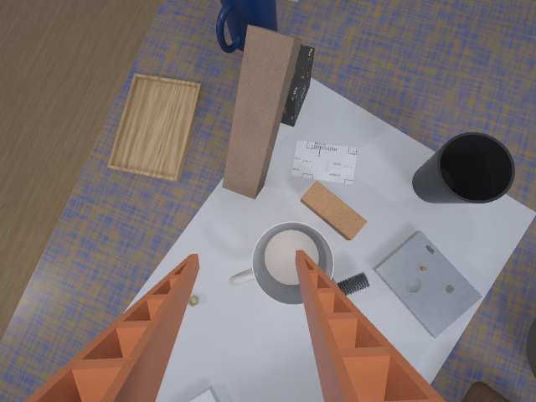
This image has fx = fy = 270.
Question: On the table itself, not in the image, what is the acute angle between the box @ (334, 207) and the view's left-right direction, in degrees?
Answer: 41

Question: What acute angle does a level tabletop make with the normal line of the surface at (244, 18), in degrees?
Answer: 0

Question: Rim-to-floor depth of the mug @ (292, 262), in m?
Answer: 0.085

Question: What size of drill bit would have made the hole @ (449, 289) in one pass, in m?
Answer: 0.010

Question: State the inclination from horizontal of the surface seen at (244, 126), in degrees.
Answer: 40

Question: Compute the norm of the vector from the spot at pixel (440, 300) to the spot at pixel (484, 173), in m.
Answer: 0.160

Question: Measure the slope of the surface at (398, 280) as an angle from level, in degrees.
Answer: 0

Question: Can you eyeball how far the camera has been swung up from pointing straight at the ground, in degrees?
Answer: 9

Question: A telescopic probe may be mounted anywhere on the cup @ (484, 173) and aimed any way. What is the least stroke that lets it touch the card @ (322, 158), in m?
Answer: 0.077

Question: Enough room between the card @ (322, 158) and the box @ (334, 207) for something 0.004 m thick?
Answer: yes

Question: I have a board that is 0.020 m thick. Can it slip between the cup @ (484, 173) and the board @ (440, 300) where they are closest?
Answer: yes

